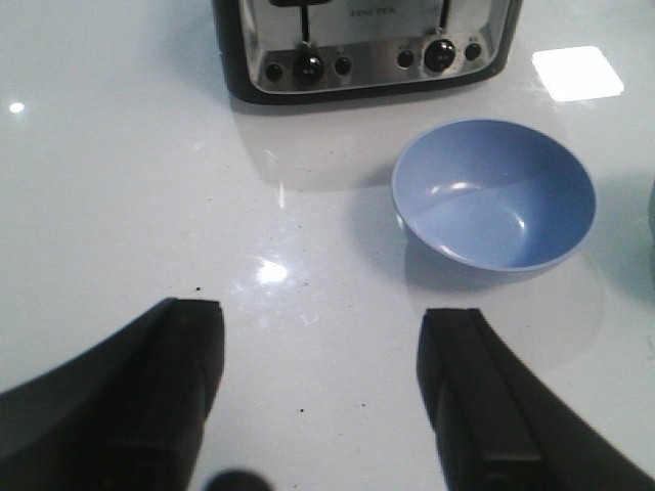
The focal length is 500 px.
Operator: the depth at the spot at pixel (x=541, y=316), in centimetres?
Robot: approximately 34.1cm
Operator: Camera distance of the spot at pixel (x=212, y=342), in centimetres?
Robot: approximately 10.3cm
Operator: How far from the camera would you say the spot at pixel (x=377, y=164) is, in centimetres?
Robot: approximately 43.1cm
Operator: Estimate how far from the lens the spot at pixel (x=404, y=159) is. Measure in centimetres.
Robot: approximately 36.1cm
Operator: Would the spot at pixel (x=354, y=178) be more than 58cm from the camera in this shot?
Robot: no
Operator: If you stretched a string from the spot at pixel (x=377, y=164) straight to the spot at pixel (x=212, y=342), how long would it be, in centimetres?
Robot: approximately 34.3cm
